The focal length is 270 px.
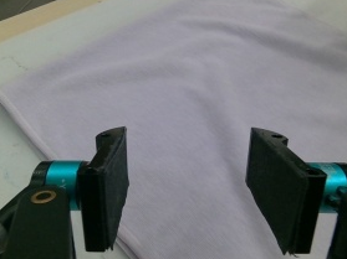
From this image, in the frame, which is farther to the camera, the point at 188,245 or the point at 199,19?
the point at 199,19

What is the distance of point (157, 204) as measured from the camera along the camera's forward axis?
0.20 metres

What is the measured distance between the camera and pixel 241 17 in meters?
0.36

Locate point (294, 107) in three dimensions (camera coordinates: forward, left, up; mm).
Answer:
(264, -115, 21)

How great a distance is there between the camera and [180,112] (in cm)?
25.1

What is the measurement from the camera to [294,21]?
0.36 meters

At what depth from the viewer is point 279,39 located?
33.6 centimetres

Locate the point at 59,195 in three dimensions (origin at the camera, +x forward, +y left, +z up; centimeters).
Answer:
(6.8, 3.0, -1.7)

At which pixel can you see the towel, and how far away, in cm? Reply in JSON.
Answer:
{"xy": [247, 79], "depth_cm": 28.4}

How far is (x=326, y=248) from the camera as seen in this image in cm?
18.4

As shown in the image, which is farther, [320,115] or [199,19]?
[199,19]

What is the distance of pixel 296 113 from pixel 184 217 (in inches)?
5.92

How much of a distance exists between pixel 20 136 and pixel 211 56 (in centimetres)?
20.9

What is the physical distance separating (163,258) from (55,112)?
158 mm

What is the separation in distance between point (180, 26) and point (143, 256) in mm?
272

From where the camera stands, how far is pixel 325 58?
31.7 cm

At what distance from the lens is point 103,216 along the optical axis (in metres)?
0.07

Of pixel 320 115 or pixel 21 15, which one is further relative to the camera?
pixel 21 15
